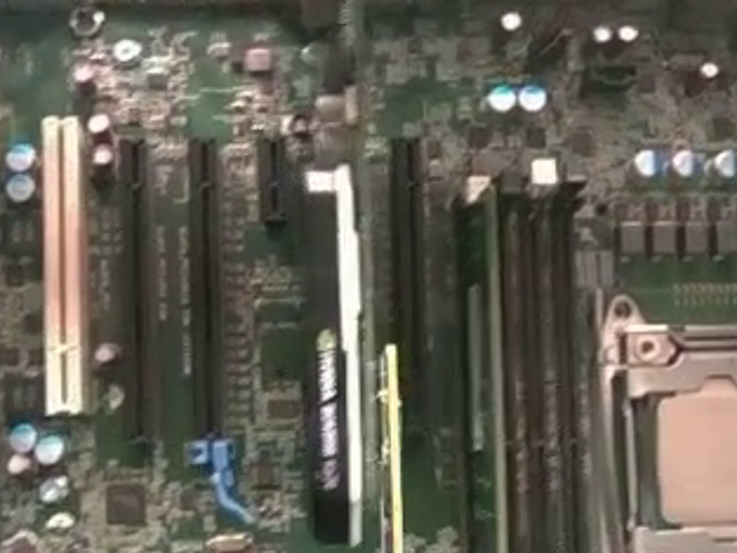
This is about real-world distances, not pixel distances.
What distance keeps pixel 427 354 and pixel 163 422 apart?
8.2 cm

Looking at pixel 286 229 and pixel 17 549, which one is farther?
pixel 286 229

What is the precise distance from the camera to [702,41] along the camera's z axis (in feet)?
1.029

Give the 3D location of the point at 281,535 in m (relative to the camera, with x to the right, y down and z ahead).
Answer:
(-0.026, 0.078, 0.274)

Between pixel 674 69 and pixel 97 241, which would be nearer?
pixel 97 241

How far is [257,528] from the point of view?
0.273 metres

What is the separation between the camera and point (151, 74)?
29.2 cm

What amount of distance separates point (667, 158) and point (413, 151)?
0.083 metres

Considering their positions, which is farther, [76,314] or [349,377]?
[76,314]

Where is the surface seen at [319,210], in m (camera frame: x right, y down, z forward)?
(-0.012, -0.015, 0.220)

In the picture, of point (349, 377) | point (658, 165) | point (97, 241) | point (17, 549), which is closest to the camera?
point (349, 377)

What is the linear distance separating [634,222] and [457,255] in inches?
2.25

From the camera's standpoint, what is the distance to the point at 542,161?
0.283 metres

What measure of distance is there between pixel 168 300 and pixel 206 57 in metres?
0.076

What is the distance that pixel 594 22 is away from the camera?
30.8 cm

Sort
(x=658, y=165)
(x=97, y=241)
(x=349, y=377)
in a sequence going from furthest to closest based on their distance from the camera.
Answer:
(x=658, y=165) → (x=97, y=241) → (x=349, y=377)

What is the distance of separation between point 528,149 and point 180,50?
0.112 metres

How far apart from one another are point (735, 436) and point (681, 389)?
0.022 m

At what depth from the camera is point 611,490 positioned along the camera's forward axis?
28.4cm

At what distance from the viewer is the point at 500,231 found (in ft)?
0.950

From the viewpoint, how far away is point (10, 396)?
0.267m

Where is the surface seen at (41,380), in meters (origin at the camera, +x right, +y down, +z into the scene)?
(-0.096, 0.030, 0.269)

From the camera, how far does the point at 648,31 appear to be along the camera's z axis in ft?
1.020
